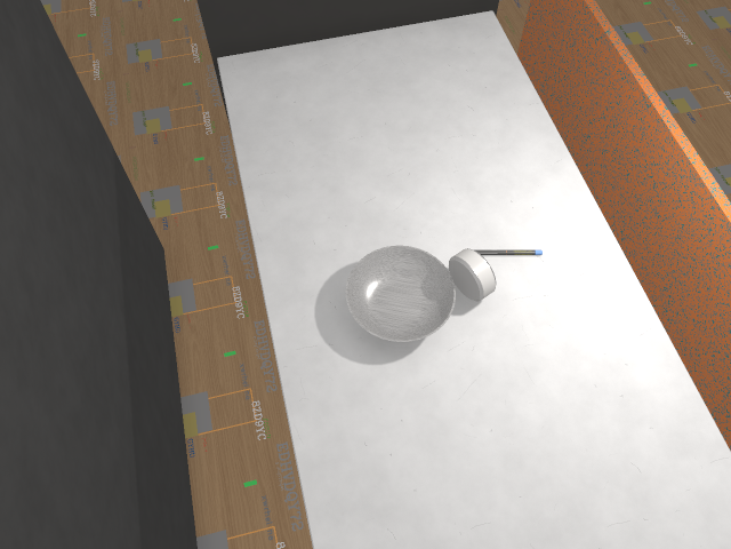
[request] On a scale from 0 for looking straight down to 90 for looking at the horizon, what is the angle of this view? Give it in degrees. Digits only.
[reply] 31
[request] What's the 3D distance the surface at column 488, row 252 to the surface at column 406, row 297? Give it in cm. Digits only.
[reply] 17.0
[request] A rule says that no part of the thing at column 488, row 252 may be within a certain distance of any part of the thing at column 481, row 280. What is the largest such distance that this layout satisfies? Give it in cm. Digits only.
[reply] 3.6
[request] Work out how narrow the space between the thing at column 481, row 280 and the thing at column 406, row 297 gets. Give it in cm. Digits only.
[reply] 0.9
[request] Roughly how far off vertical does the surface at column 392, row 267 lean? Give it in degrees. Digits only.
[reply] 50
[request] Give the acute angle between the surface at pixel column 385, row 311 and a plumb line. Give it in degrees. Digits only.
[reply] 89
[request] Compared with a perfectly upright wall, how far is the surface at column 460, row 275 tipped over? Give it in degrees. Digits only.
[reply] 0
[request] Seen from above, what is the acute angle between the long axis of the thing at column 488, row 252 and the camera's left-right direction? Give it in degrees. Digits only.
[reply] 0
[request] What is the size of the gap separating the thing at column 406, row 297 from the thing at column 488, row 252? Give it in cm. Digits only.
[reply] 7.7
